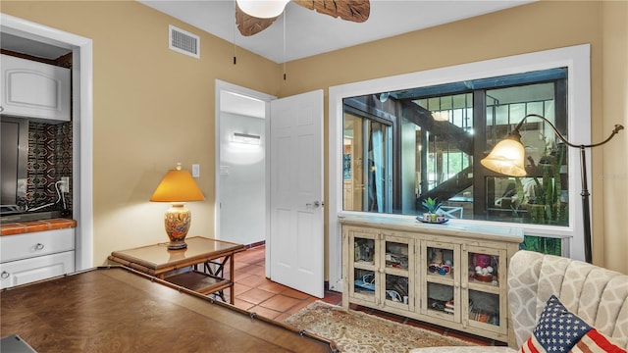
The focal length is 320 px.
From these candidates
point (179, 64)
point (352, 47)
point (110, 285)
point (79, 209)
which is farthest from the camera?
point (352, 47)

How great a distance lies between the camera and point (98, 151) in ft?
7.48

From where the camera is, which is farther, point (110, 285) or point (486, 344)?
point (486, 344)

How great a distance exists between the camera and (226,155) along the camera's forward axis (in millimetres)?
5035

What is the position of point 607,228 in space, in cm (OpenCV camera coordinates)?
(194, 35, 212)

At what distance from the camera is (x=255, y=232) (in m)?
5.52

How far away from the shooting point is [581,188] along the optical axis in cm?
231

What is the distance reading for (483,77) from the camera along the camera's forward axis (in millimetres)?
2678

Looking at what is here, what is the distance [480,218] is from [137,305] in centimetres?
267

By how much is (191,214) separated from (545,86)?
10.4 ft

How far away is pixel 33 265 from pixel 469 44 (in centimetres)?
359

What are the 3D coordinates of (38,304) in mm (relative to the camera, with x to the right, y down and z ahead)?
(-1060, 493, 1235)

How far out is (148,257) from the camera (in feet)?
7.38

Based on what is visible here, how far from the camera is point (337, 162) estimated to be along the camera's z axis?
3396 mm

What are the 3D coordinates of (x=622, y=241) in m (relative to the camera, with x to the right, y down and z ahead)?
(1.68, 0.35, 1.74)

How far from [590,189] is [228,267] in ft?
11.5

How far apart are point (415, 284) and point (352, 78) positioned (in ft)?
6.73

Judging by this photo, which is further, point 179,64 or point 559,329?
point 179,64

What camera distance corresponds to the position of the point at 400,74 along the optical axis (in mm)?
3033

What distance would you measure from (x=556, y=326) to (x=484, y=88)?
2.19 metres

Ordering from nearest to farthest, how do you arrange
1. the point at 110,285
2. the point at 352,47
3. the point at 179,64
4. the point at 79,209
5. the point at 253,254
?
the point at 110,285, the point at 79,209, the point at 179,64, the point at 352,47, the point at 253,254

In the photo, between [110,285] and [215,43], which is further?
[215,43]

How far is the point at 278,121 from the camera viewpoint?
3617mm
